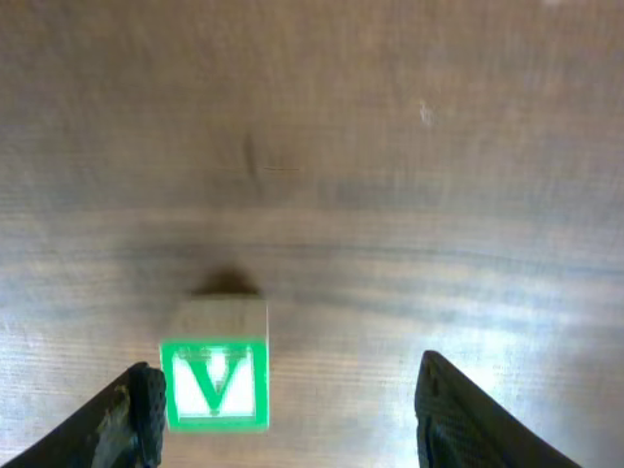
The camera sees point (48, 260) at a depth of 13.4 cm.
The distance from the camera to point (412, 76) is 13.1 cm.
Measured from the camera, point (546, 33) is 13.2 cm away.
